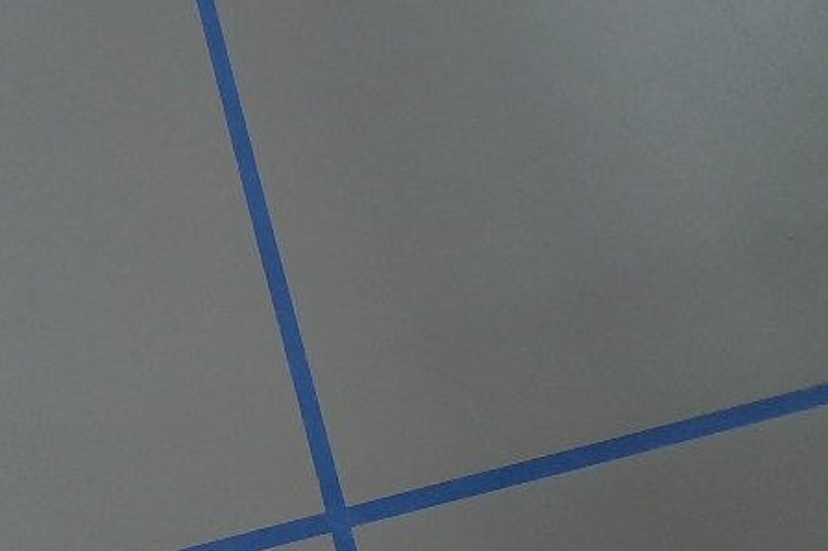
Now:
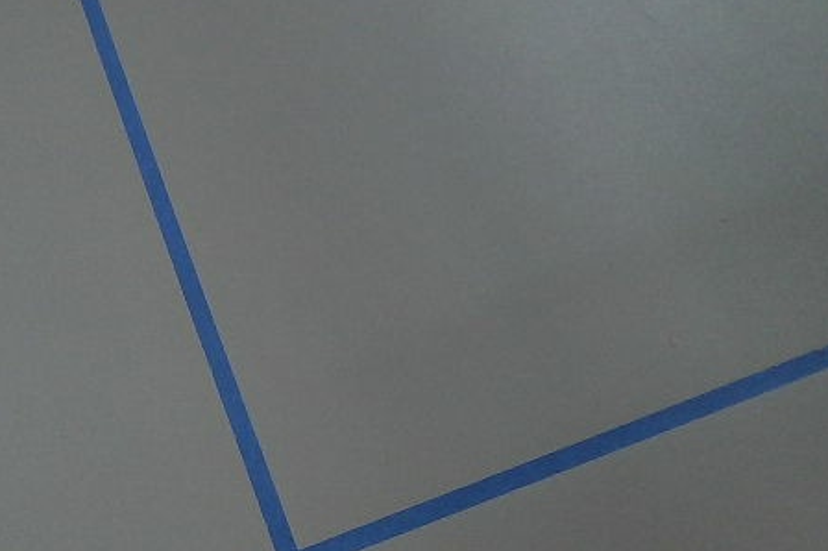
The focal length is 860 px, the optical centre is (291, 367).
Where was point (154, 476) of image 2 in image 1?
[216, 422]
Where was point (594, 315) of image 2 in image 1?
[653, 315]
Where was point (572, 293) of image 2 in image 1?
[634, 292]
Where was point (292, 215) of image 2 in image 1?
[372, 188]
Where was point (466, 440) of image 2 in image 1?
[517, 422]
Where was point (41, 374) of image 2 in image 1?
[118, 315]
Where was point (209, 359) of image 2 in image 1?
[279, 318]
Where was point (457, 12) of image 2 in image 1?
[553, 5]
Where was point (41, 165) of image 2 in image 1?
[135, 114]
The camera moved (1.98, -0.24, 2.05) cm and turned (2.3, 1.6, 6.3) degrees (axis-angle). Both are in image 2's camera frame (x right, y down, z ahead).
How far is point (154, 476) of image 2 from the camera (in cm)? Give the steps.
Match in image 1: (216, 422)
Lens distortion: small
Without the rotation = (216, 422) rotated by (-2.3, -1.6, -6.3) degrees = (200, 466)
Parallax in x = 200 − 154 = 46 px
Pixels from centre = 200 − 291 = -91 px
Depth = (focal length × move right − pixels from centre × move ahead) / parallax = (860 × 1.98 − (-91) × 2.05) / 46 = (1702.8 − (-186.55)) / 46 = 1889.35 / 46 = 41.1 cm
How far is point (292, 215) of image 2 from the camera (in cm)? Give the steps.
Match in image 1: (372, 188)
Lens distortion: small
Without the rotation = (372, 188) rotated by (-2.3, -1.6, -6.3) degrees = (329, 218)
Parallax in x = 329 − 292 = 37 px
Pixels from centre = 329 − 291 = 38 px
Depth = (focal length × move right − pixels from centre × move ahead) / parallax = (860 × 1.98 − 38 × 2.05) / 37 = (1702.8 − 77.9) / 37 = 1624.9 / 37 = 43.9 cm
